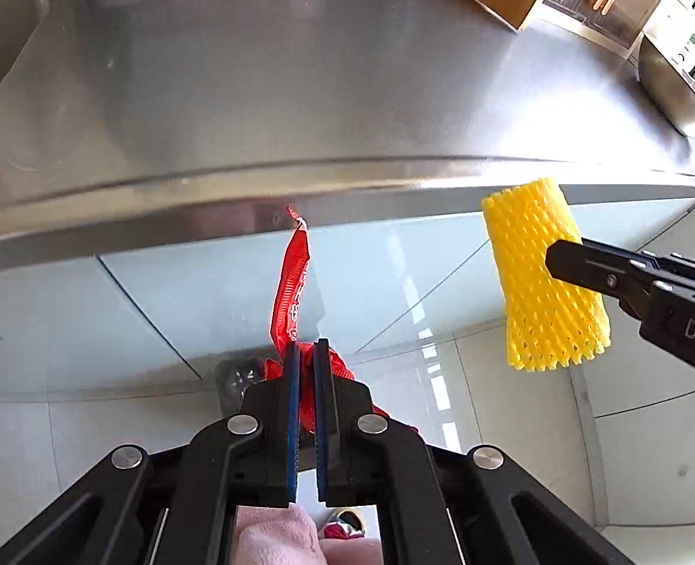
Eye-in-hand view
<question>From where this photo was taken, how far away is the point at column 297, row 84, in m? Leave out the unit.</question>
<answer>0.216</answer>
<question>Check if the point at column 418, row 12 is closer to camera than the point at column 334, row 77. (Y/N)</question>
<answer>N</answer>
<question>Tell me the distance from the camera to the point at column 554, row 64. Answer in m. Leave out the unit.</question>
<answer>0.353</answer>
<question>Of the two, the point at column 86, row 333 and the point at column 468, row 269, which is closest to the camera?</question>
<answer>point at column 86, row 333</answer>
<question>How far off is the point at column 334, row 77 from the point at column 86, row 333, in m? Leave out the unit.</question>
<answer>0.383</answer>
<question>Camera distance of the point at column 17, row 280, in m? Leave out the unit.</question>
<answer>0.206</answer>
